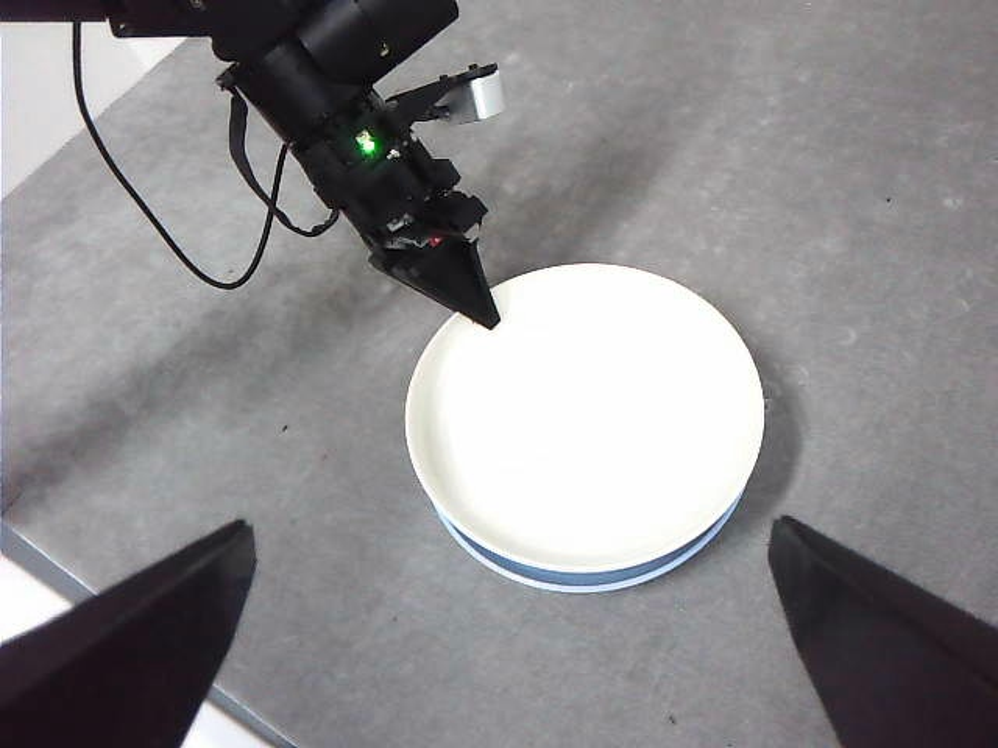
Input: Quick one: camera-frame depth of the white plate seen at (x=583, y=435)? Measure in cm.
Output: 41.8 centimeters
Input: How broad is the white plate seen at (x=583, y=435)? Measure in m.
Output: 0.203 meters
